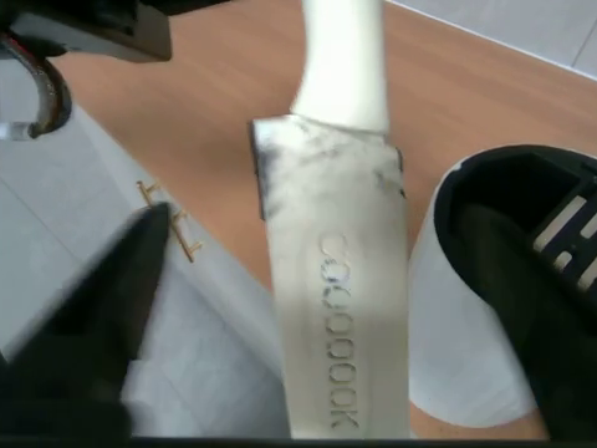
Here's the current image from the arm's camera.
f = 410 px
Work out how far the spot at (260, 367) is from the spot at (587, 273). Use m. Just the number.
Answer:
1.098
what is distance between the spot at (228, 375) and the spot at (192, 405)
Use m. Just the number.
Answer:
0.130
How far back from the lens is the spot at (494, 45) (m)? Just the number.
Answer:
0.732
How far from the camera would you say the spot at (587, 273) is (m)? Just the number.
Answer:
0.230
